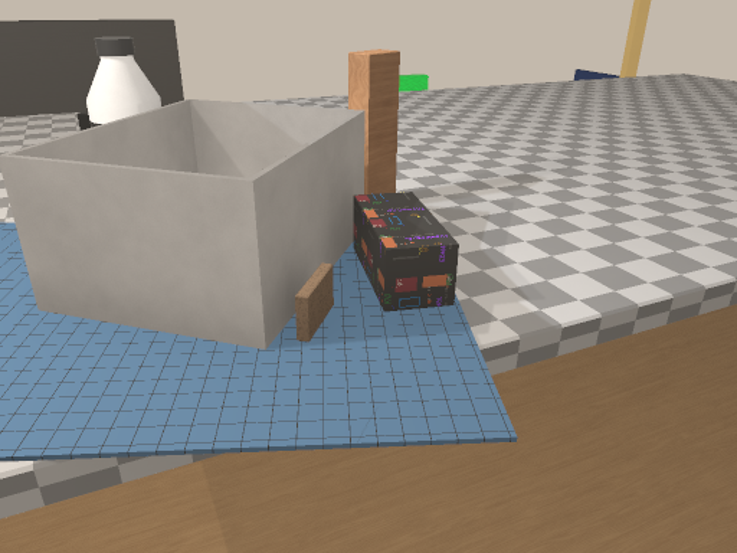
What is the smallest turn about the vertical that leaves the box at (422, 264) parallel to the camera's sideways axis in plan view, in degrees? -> Approximately 78 degrees
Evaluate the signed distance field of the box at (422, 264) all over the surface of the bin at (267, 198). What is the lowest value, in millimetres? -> Approximately 5 mm
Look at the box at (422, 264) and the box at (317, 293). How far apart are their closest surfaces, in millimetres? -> Approximately 33 mm
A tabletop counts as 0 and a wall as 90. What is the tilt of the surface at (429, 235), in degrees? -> Approximately 0 degrees
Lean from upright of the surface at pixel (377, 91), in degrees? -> Approximately 0 degrees
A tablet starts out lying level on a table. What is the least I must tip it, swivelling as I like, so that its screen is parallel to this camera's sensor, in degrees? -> Approximately 64 degrees
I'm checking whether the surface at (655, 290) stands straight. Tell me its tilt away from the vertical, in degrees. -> Approximately 89 degrees
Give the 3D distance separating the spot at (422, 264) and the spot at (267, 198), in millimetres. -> Approximately 118 mm
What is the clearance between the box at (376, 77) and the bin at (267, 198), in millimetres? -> Approximately 49 mm
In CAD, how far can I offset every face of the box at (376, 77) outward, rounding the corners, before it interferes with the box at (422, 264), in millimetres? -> Approximately 93 mm
